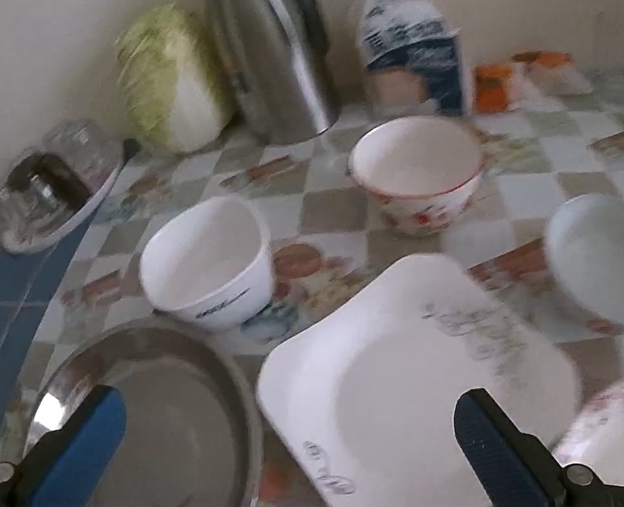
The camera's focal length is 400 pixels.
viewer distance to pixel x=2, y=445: 29.1 cm
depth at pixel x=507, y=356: 23.3 cm
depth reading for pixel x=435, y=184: 35.2 cm
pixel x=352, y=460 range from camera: 22.3 cm
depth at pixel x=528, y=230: 31.1 cm
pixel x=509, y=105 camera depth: 41.4 cm
